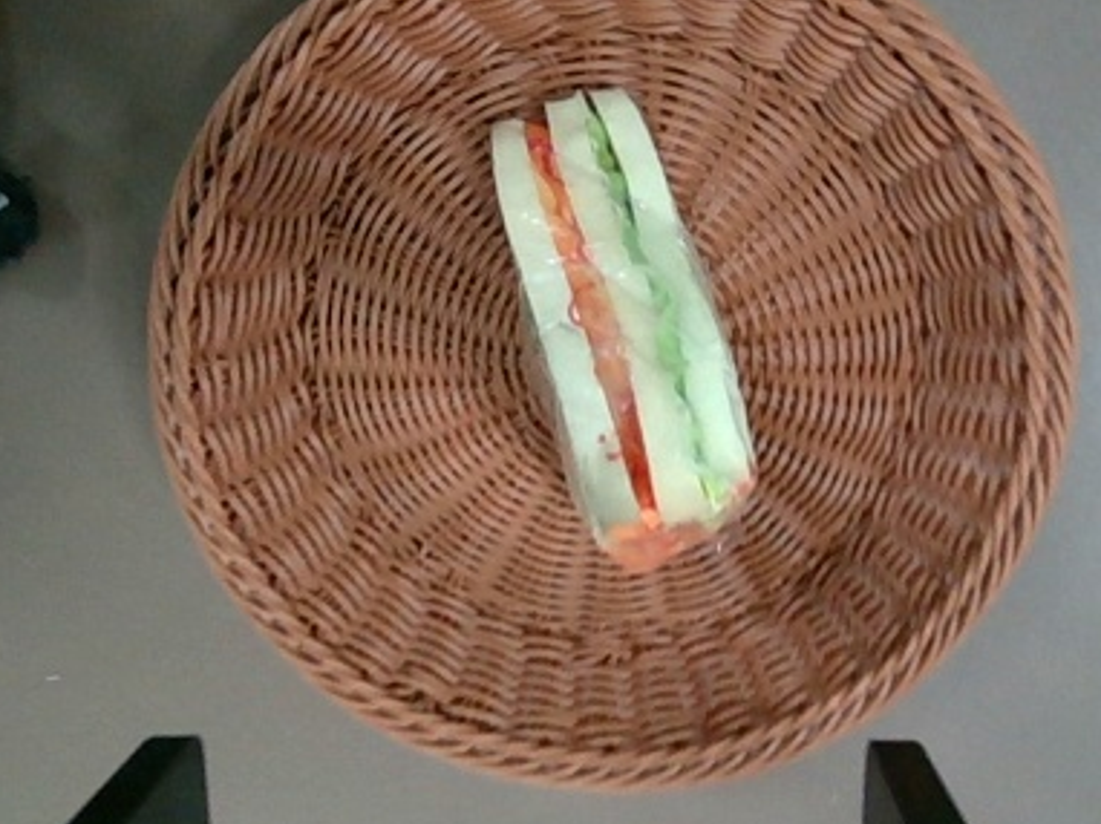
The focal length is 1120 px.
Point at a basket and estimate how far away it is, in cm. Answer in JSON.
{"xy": [306, 352], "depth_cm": 39.7}
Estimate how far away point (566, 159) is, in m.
0.342
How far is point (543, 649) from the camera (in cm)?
41.9
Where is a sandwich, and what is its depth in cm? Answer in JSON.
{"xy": [621, 329], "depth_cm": 30.5}
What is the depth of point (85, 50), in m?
0.381
